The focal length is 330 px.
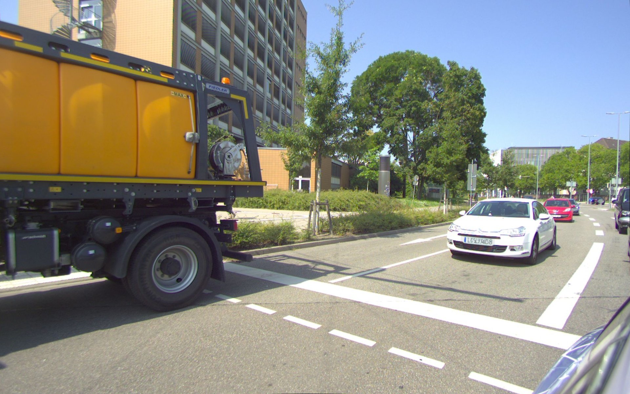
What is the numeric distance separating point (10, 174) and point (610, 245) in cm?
1374

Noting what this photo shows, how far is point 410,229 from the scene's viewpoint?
1386 cm

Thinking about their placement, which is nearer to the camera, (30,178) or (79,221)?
(30,178)

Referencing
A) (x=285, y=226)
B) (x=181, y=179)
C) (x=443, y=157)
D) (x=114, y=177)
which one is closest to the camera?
(x=114, y=177)

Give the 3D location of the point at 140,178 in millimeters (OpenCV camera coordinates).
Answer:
(-2058, -176, 3929)

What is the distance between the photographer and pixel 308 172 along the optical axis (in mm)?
37132

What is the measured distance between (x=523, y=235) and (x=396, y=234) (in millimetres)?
5499

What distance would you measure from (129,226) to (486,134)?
136 ft

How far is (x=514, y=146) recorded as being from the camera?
1463 inches

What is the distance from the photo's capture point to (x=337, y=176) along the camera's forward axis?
4045cm

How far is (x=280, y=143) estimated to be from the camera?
36.8ft

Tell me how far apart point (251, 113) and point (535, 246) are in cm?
656

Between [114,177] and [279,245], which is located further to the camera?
[279,245]

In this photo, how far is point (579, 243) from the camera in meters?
10.1

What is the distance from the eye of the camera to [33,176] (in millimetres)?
3231

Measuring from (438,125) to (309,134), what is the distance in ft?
97.0

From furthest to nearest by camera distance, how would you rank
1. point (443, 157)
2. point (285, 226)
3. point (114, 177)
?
point (443, 157) → point (285, 226) → point (114, 177)

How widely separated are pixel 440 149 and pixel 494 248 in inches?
526

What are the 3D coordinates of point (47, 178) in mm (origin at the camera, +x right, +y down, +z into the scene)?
(-2685, -141, 3318)

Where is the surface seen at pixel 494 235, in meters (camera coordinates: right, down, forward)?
(4.07, 0.90, 7.21)

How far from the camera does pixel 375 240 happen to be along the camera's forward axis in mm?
10662

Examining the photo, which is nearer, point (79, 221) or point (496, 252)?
point (79, 221)

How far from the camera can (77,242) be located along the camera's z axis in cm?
376
